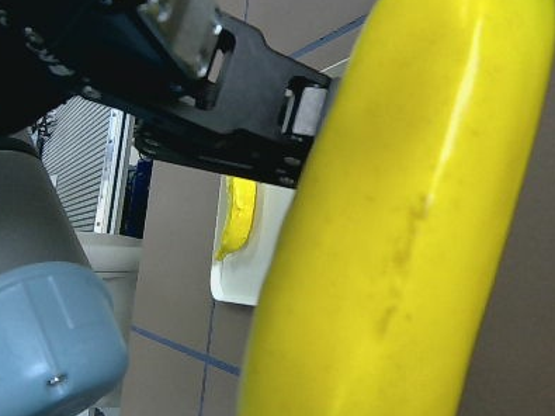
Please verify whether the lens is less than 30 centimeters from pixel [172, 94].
Yep.
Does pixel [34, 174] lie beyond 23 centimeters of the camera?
Yep.
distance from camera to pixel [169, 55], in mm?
183 millimeters from the camera.
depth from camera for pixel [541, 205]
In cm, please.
Looks like 44.7 centimeters.
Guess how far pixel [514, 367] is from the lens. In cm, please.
It's roughly 45.1 centimeters from the lens.
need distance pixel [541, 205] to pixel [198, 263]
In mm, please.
My estimate is 633 millimeters.
